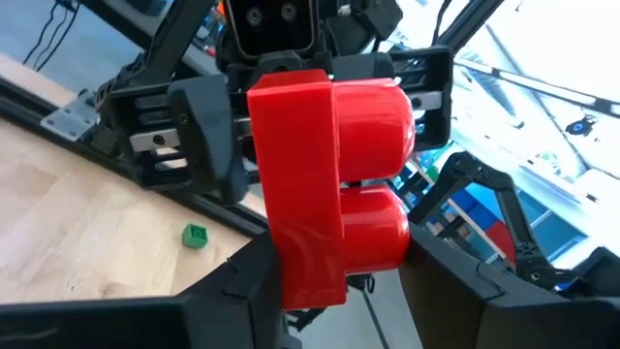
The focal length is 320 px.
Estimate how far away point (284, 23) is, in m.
0.174
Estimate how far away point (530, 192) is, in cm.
480.5
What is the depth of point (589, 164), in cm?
434.7
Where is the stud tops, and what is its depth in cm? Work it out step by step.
Location: (395, 242)
Edge pixels: (372, 186), (379, 270)
Size in the image = sqrt((379 - 372)^2 + (270 - 186)^2) = 84 px
Real size ≈ 2.4 cm
Depth = focal length * real size / size in the image = 320 * 2.4 / 84 = 9.1 cm
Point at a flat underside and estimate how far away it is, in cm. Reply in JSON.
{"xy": [286, 262], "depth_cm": 8.6}
